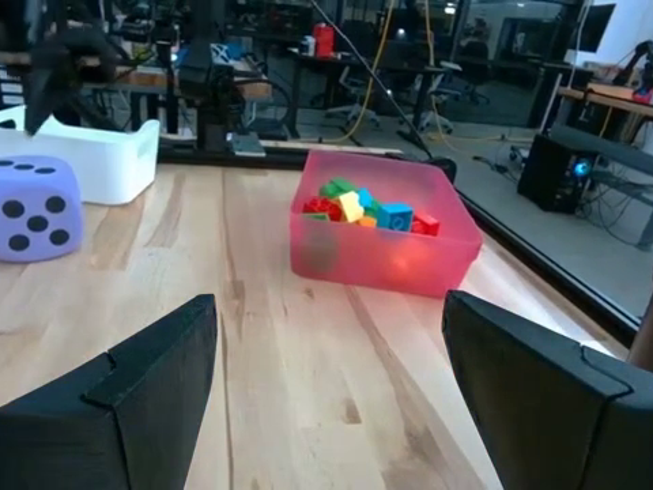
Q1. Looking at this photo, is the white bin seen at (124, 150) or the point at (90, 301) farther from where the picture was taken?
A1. Probably the white bin seen at (124, 150).

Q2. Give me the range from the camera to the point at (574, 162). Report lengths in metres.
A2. Around 3.024 metres.

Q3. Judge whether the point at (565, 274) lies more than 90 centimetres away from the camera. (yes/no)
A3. No

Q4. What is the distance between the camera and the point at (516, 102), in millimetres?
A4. I'd say 4866 millimetres.

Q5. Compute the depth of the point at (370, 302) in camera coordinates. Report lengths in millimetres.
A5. Approximately 428 millimetres.

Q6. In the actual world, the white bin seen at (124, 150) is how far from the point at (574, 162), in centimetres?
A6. About 316.8 centimetres, straight-line.

